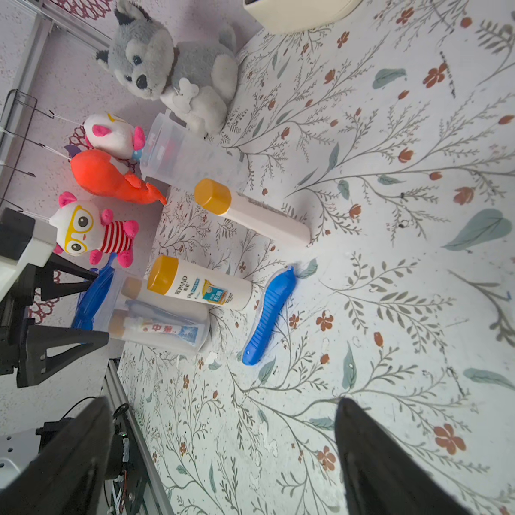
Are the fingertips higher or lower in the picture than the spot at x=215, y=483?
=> higher
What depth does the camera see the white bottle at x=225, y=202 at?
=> 23.7 centimeters
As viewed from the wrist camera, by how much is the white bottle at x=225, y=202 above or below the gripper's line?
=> 1.6 centimeters up
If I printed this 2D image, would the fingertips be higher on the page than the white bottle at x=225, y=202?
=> no
